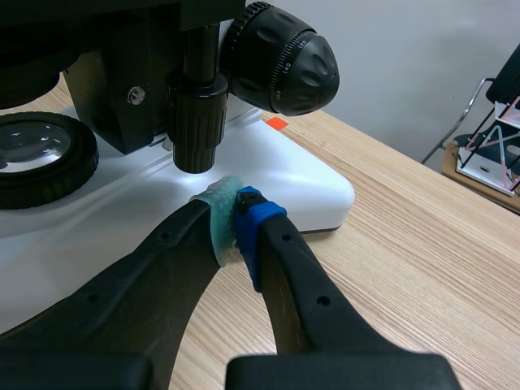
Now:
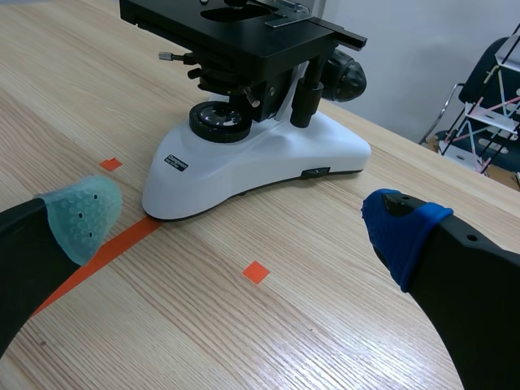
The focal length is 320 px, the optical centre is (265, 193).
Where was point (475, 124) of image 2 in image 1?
[507, 129]
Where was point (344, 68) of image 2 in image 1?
[288, 48]
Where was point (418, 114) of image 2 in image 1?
[435, 115]
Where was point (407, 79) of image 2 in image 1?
[423, 72]
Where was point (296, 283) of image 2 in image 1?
out of view
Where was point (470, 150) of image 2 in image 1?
[499, 161]
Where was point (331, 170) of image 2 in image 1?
hidden
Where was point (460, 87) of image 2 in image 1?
[488, 82]
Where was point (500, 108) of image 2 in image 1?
out of view
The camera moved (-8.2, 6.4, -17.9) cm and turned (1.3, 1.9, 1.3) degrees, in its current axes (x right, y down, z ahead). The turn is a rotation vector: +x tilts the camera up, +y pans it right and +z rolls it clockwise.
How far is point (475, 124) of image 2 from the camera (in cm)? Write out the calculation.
Match in image 1: (507, 129)
Lens distortion: small
Corrected for the turn = (507, 129) rotated by (-1.3, -1.9, -1.3) degrees = (488, 133)
Shift in x = 488 - 475 = 13 px
Pixels from centre = 488 - 265 = 223 px
Depth = (focal length × move right - pixels from centre × move ahead) / shift = (320 × (-8.2) - 223 × (-17.9)) / 13 = (-2624 - (-3991.7)) / 13 = 1367.7 / 13 = 105.2 cm
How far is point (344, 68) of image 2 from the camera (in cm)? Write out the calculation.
Match in image 1: (288, 48)
Lens distortion: small
Corrected for the turn = (288, 48) rotated by (-1.3, -1.9, -1.3) degrees = (274, 57)
Shift in x = 274 - 344 = -70 px
Pixels from centre = 274 - 265 = 9 px
Depth = (focal length × move right - pixels from centre × move ahead) / shift = (320 × (-8.2) - 9 × (-17.9)) / (-70) = (-2624 - (-161.1)) / (-70) = -2462.9 / (-70) = 35.2 cm
